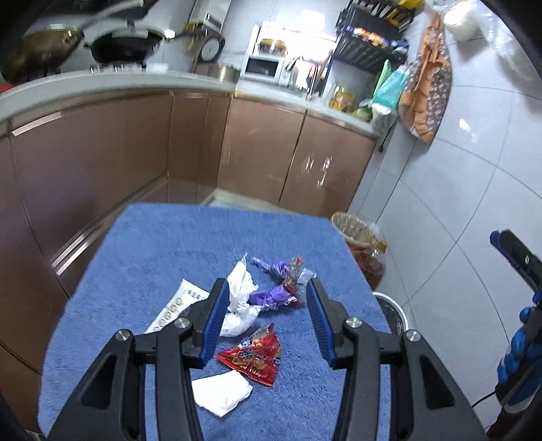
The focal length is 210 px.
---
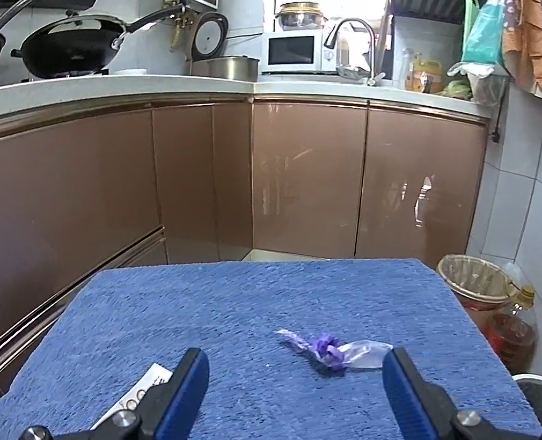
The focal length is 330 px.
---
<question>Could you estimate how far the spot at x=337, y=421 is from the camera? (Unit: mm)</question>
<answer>around 252 millimeters</answer>
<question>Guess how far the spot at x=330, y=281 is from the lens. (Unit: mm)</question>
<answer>around 481 millimeters</answer>
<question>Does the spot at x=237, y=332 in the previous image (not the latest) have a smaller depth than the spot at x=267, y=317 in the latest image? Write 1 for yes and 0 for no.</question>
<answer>1</answer>
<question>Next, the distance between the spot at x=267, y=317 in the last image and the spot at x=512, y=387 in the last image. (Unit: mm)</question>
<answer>around 315 millimeters</answer>
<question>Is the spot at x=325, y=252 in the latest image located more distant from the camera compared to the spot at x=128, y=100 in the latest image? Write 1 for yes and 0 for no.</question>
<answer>1</answer>
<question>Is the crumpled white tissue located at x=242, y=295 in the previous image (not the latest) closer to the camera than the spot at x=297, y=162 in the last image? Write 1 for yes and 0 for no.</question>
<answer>1</answer>
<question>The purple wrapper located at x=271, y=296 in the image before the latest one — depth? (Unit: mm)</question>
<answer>around 321 millimeters</answer>
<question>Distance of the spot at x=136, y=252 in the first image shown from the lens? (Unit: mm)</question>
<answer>around 349 millimeters</answer>
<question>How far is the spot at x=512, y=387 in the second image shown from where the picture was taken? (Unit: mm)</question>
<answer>around 257 millimeters</answer>
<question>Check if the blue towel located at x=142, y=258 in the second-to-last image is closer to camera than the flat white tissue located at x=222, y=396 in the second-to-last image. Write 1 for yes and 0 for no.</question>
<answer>0</answer>
